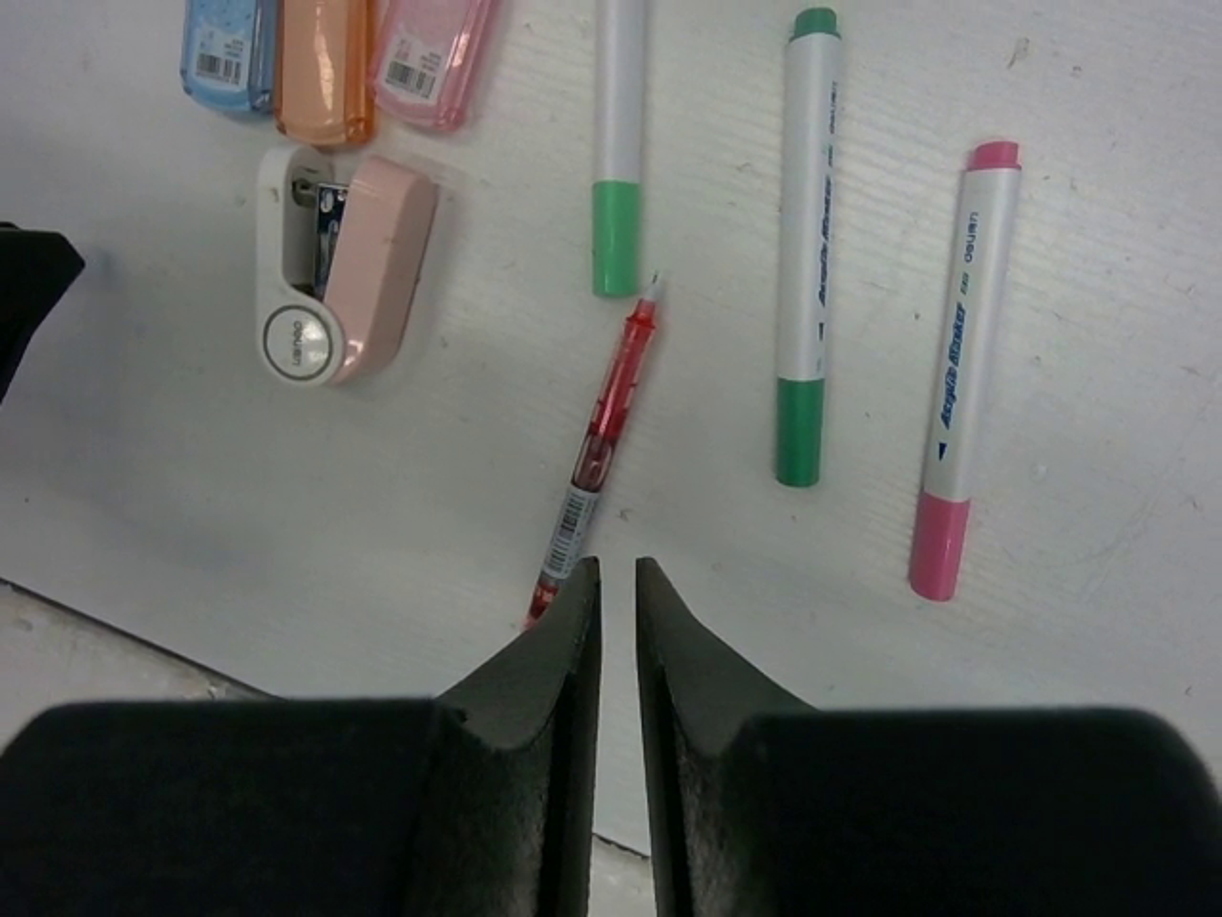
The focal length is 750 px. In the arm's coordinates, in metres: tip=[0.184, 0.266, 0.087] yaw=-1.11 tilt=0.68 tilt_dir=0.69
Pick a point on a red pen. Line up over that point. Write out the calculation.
Red pen: at (613, 405)
Where the gripper would land: (669, 473)
Gap right in the picture ≈ -0.016 m
Gap up in the picture ≈ 0.021 m
Picture right, in the arm's axes = (cos(yaw), sin(yaw)) = (cos(-1.11), sin(-1.11)) = (0.445, -0.896)
Picture up, in the arm's axes = (-sin(yaw), cos(yaw)) = (0.896, 0.445)
Move = gap right × picture right + gap up × picture up = -0.016 × (0.445, -0.896) + 0.021 × (0.896, 0.445) = (0.012, 0.024) m
Target = tip + move = (0.184, 0.266) + (0.012, 0.024) = (0.196, 0.290) m
Length of the move = √(0.012² + 0.024²) = 0.027 m
Already lined up (within 0.02 m)? 0.027 ≥ 0.02, so no
